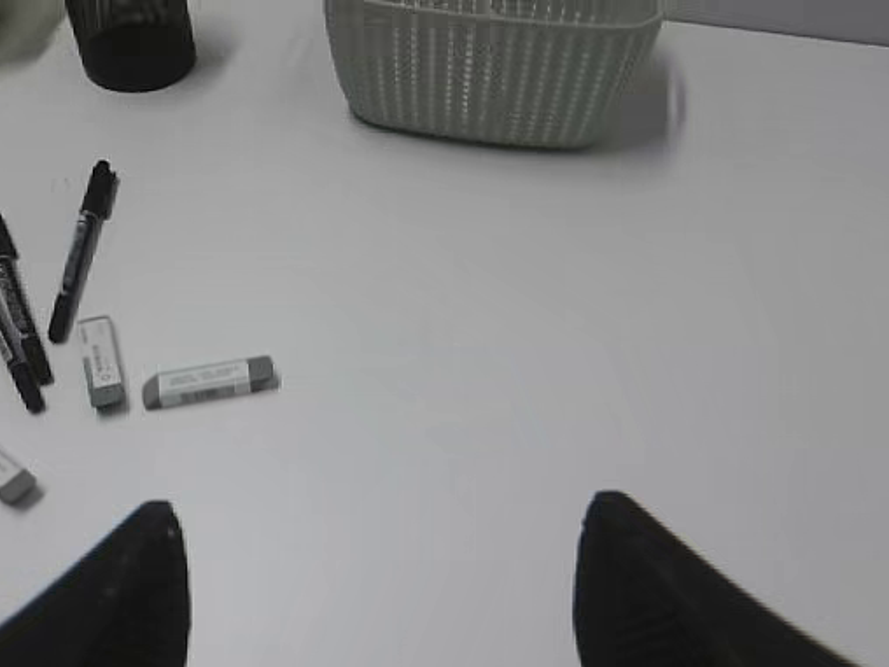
gap fingertips the white label located at 223,380 - 11.8 inches
vertical end effector jog to the basket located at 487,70 in wrist frame - Up 1.3 inches
forward gap from fingertips along the approach axis to the basket - 16.7 inches
lateral correction for the basket - Right
axial distance tip to the black pen located at 102,182 - 16.0 inches
left/right shift for the black pen located at 102,182 - Left 6.2 inches
